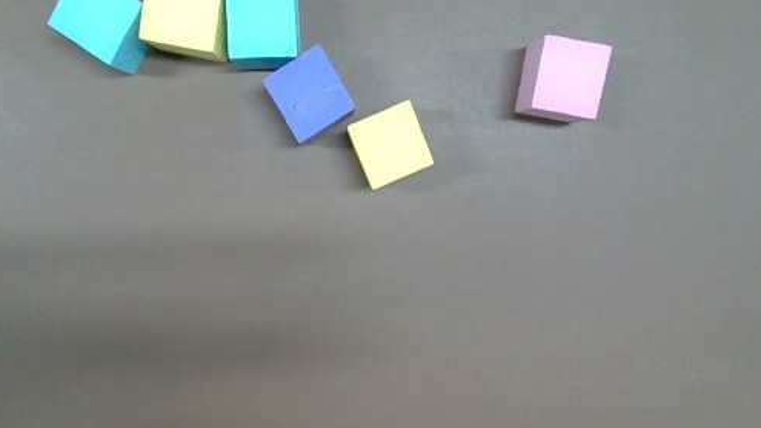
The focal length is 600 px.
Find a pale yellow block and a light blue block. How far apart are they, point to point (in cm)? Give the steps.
Pale yellow block: pixel (388, 137), depth ≈ 53.2 cm
Light blue block: pixel (262, 6), depth ≈ 50.5 cm
Gap across the image ≈ 15.1 cm
Depth gap = 53.2 - 50.5 = 2.7 cm
Straight-line distance = √(gap across the image² + depth gap²) = √(15.1² + 2.7²) = 15.3 cm
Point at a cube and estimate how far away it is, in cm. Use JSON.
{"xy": [94, 14], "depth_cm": 50.0}
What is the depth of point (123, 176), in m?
0.59
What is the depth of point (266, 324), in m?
0.62
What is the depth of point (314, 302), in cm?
61.5
